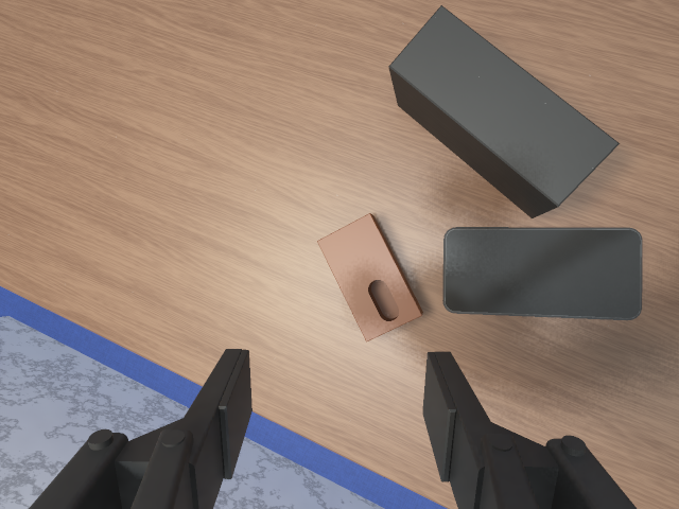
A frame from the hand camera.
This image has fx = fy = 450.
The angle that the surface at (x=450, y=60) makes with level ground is 0°.
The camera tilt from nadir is 12°.
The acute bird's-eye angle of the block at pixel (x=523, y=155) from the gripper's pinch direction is 42°.
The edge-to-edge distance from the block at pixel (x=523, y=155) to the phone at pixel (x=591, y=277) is 0.007 m.
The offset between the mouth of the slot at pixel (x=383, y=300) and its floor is 0.018 m.
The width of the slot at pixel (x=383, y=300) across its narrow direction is 0.016 m.
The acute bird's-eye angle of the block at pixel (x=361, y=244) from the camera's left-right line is 63°.
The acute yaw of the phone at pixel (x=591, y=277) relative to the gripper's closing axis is 0°.
